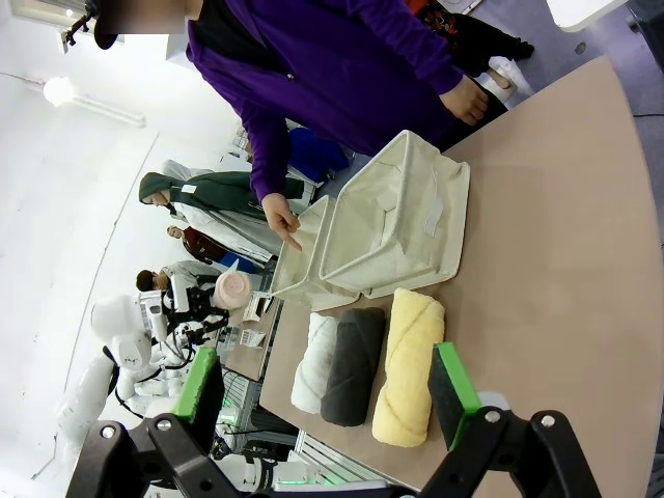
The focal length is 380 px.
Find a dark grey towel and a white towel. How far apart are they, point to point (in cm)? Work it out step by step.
Dark grey towel: at (360, 331), depth: about 65.4 cm
White towel: at (309, 384), depth: about 74.3 cm
Gap across the image: about 16.2 cm
Depth gap = 74.3 - 65.4 = 8.9 cm
Total distance = sqrt(gap across the image^2 + depth gap^2) = sqrt(16.2^2 + 8.9^2) = 18.5 cm
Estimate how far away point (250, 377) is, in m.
2.117
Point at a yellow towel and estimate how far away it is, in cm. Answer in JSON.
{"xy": [418, 315], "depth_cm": 51.1}
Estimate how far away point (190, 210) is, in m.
2.176
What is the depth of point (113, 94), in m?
4.272
